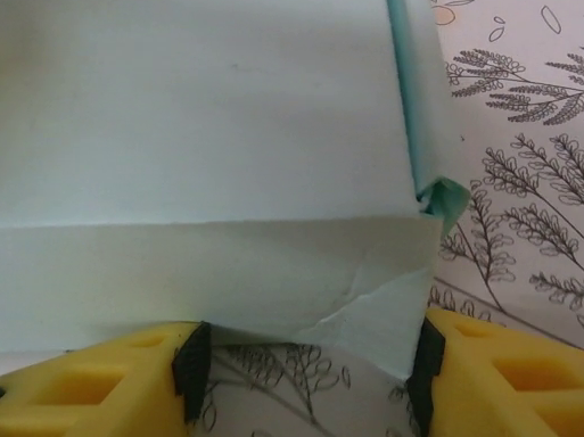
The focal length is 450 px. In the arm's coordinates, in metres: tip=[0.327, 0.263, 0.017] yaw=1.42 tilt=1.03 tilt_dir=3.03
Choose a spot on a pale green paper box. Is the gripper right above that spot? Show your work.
Pale green paper box: at (161, 63)
Spot straight below the gripper: (307, 334)
Error right in the picture ~ -0.024 m
Error up in the picture ~ 0.040 m
Picture right, in the arm's axes = (cos(yaw), sin(yaw)) = (cos(1.42), sin(1.42)) = (0.150, 0.989)
Picture up, in the arm's axes = (-sin(yaw), cos(yaw)) = (-0.989, 0.150)
Move = error right * picture right + error up * picture up = -0.024 * (0.150, 0.989) + 0.040 * (-0.989, 0.150) = (-0.043, -0.018) m
Target = tip + move = (0.327, 0.263) + (-0.043, -0.018) = (0.284, 0.245) m
Length of the move = sqrt((-0.043)**2 + (-0.018)**2) = 0.047 m
Lined up (within 0.02 m)? 0.047 >= 0.02, so no
